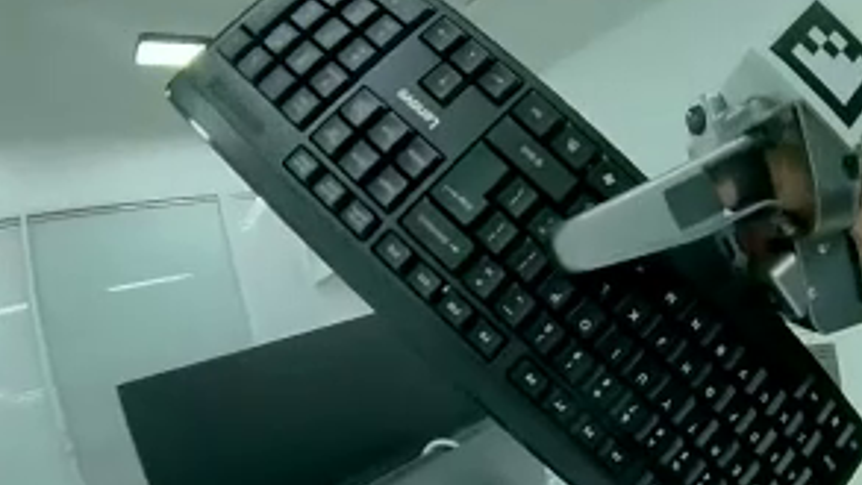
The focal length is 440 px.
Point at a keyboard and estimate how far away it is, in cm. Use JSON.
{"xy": [404, 148], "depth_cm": 20.4}
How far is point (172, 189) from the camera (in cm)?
236.8
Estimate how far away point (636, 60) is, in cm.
258.4
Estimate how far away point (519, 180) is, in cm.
20.5
